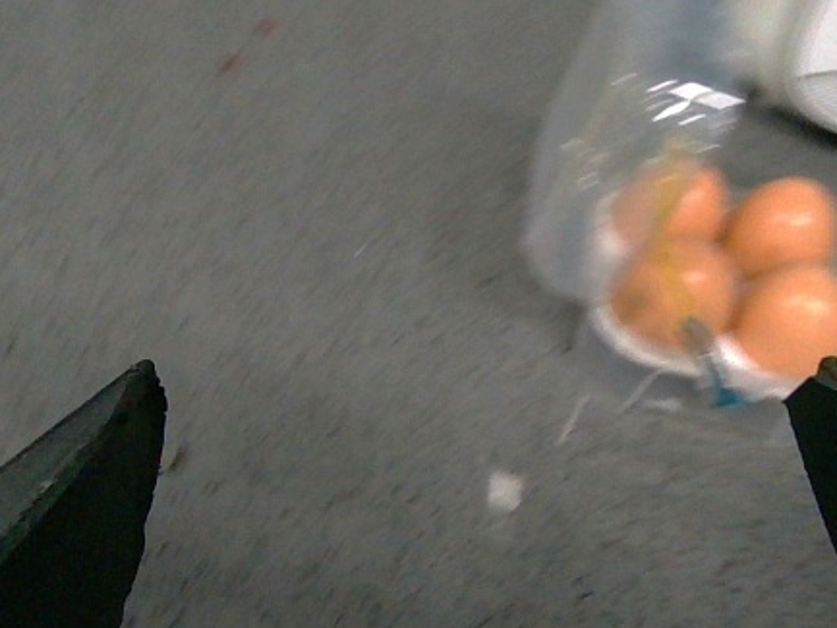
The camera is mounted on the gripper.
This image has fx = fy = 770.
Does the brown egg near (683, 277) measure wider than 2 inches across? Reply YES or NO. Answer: NO
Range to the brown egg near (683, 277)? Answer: 0.256 meters
